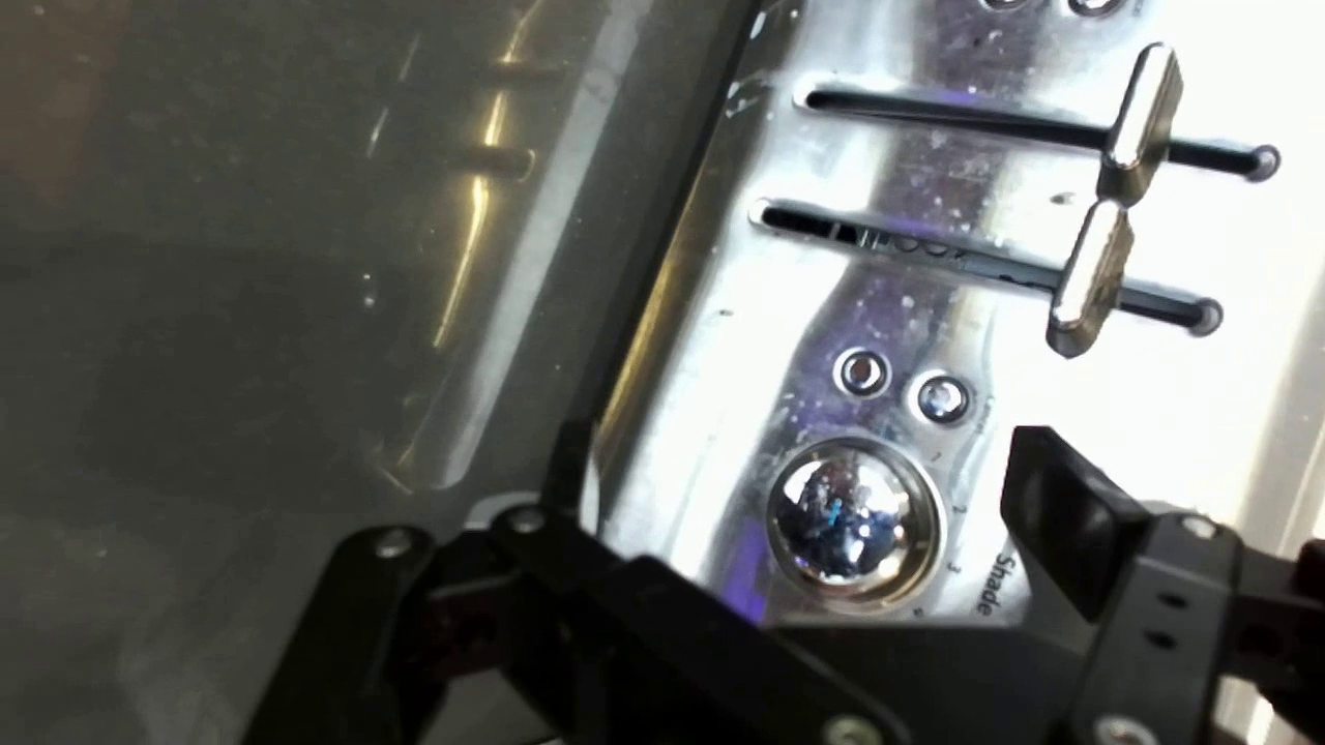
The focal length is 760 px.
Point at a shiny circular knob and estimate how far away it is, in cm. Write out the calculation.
Position in the image: (853, 510)
Edges: (770, 520), (938, 520)
Apparent span = 938 - 770 = 168 px
True span ≈ 3.8 cm
Depth = focal length * true span / apparent span = 760 * 3.8 / 168 = 17.2 cm
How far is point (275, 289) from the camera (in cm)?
16.5
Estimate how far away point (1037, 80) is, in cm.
18.2
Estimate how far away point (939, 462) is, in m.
0.176
